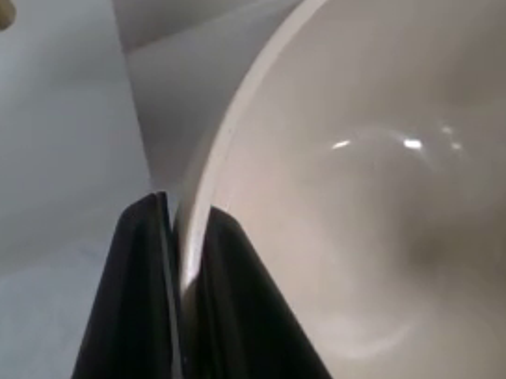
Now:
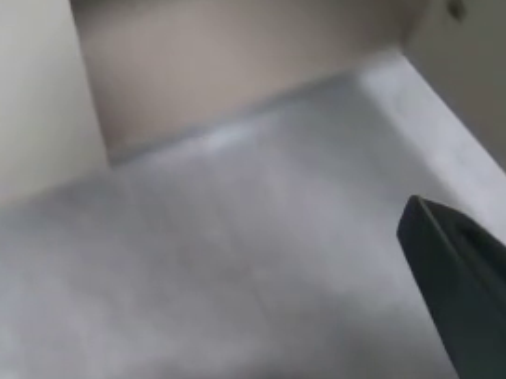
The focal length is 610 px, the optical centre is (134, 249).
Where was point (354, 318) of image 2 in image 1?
hidden
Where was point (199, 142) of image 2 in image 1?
hidden
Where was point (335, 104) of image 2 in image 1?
hidden
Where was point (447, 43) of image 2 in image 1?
out of view
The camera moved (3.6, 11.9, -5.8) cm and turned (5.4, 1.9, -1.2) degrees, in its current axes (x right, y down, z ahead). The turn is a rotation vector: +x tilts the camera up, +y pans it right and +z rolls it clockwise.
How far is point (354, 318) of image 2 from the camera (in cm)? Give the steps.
In image 1: hidden, so can't triangulate
Estimated depth: about 74.7 cm
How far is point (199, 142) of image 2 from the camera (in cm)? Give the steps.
In image 1: hidden, so can't triangulate
Estimated depth: about 81.6 cm
